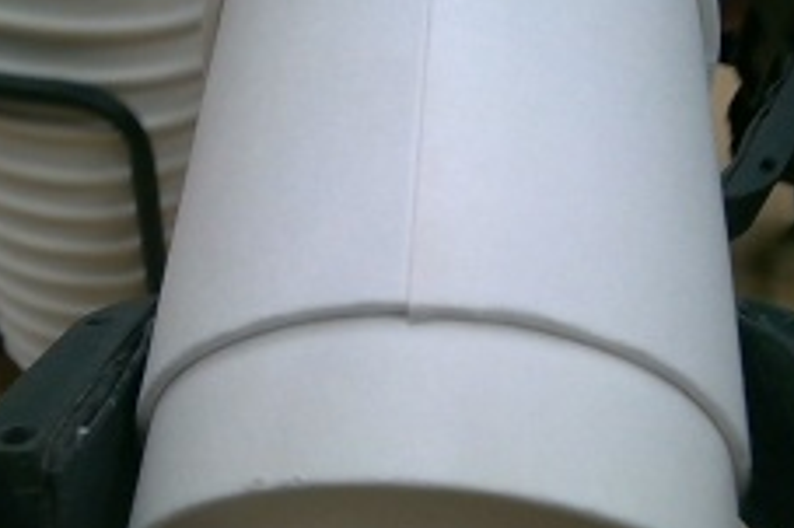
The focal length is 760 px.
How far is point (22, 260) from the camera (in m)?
0.215
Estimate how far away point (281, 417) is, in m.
0.061
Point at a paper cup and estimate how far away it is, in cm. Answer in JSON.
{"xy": [445, 466], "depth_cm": 5.5}
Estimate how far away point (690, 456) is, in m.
0.064
